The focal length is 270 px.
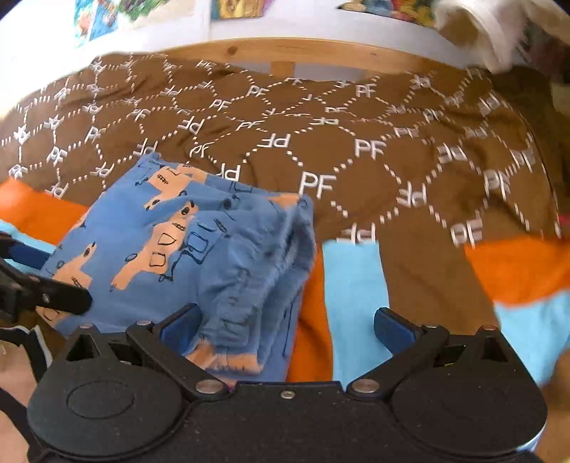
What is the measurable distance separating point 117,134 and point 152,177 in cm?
16.8

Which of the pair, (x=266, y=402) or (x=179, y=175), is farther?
(x=179, y=175)

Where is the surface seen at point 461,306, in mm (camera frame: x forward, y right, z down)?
(146, 114, 40)

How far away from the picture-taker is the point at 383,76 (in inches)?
14.37

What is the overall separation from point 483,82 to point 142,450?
0.471m

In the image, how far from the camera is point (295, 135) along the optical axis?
0.913 feet

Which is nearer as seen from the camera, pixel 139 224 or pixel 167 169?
pixel 139 224

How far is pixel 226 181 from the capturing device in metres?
0.239

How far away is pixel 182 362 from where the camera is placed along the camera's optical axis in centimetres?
6.5

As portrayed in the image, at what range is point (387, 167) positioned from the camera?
25.2 centimetres

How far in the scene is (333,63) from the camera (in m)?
0.423

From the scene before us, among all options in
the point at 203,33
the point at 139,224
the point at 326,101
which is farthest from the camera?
the point at 203,33

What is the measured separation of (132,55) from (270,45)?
292 millimetres

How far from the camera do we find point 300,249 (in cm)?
17.1

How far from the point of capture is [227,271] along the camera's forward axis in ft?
0.489

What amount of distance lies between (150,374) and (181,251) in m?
0.118

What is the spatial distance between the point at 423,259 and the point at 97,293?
0.783 ft

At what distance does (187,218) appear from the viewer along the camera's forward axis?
0.187 m

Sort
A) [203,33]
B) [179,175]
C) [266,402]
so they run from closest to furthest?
[266,402] < [179,175] < [203,33]

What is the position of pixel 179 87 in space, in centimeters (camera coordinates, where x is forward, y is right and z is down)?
(39.0, -19.7, -28.4)

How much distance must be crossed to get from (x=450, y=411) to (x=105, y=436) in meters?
0.070

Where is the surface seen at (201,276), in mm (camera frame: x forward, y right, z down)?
(153, -52, 19)

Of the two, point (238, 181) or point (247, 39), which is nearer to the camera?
point (238, 181)
